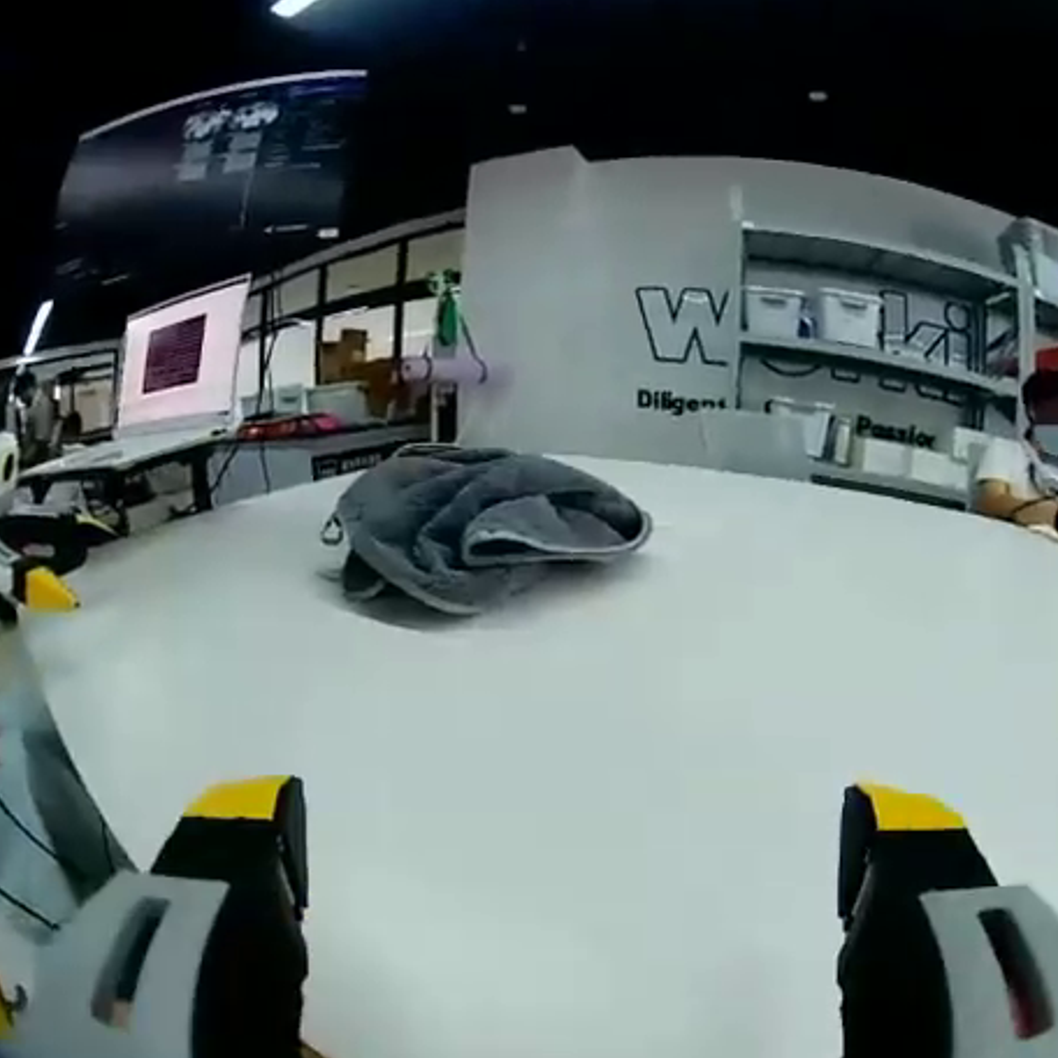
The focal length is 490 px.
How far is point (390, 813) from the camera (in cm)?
16.7
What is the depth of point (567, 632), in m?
0.328
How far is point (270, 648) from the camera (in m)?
0.276
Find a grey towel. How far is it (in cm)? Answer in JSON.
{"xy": [446, 525], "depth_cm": 35.4}
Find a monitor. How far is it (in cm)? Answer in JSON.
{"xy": [179, 370], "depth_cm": 55.8}
